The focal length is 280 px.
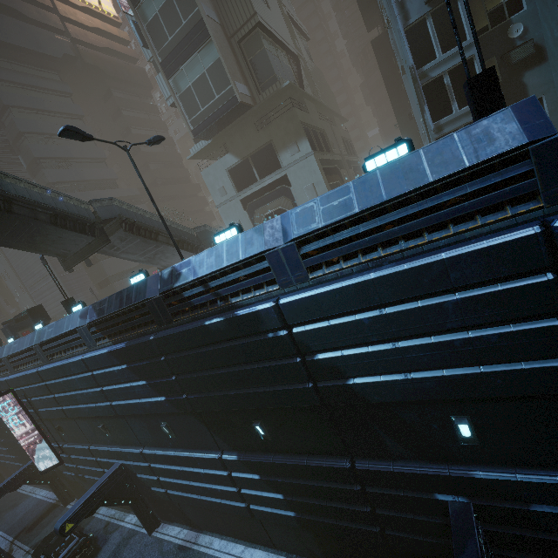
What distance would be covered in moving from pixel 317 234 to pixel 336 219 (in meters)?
0.66

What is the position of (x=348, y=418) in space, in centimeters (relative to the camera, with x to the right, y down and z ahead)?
(214, 433, 863)

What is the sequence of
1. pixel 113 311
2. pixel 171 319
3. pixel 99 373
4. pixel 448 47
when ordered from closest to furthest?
pixel 171 319, pixel 113 311, pixel 99 373, pixel 448 47

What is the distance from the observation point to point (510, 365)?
605 centimetres

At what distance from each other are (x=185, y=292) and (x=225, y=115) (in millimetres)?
20353

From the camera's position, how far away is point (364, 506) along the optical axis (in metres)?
9.53

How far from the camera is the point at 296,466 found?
10141mm

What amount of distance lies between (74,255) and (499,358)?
20.8 meters

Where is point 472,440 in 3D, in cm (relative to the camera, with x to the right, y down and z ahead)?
(499, 418, 721)

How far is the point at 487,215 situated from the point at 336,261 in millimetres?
3323

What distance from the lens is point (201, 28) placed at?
22.2 m

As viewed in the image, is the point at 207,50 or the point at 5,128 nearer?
the point at 207,50

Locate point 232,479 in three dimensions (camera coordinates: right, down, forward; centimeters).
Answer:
(-207, 892, 1238)

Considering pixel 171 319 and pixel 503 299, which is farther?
pixel 171 319

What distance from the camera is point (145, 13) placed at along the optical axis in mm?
23859

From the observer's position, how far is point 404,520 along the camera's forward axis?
889cm

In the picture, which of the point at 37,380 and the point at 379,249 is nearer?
the point at 379,249

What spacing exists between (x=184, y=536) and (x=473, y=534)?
16121 millimetres

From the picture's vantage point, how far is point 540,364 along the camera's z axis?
19.0 feet

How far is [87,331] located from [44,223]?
564 cm

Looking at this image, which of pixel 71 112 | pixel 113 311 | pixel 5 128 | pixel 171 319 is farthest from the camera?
pixel 71 112

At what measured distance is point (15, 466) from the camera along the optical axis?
28516 mm

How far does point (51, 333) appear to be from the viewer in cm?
1599
